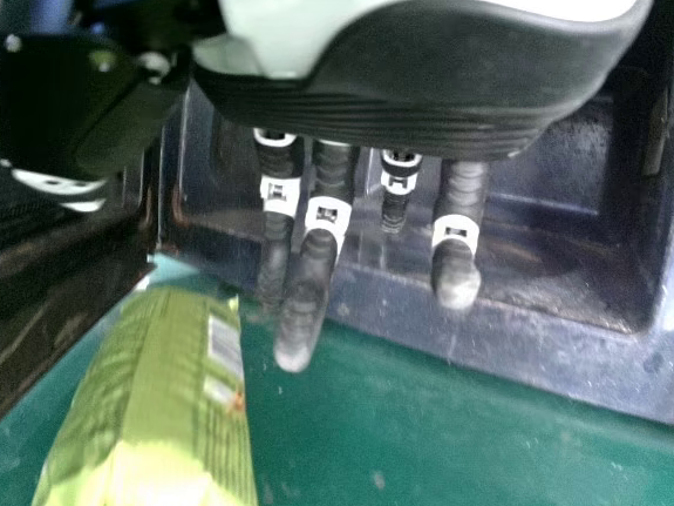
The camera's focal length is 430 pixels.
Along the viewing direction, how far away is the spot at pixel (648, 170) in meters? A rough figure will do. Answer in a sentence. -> The depth of the spot at pixel (648, 170) is 0.28 meters.
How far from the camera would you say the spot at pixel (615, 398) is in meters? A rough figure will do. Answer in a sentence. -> Measured from the camera, the spot at pixel (615, 398) is 0.18 meters away.
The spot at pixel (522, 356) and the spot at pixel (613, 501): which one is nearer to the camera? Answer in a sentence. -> In the depth comparison of the spot at pixel (522, 356) and the spot at pixel (613, 501), the closer one is the spot at pixel (613, 501).
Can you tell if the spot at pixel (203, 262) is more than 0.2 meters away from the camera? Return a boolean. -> true
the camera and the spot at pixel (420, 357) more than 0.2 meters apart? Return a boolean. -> true
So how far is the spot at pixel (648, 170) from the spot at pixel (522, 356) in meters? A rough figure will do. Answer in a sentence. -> The distance separating the spot at pixel (648, 170) and the spot at pixel (522, 356) is roughly 0.21 meters.
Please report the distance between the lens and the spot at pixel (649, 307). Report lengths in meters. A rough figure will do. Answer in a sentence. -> From the lens, the spot at pixel (649, 307) is about 0.17 meters away.
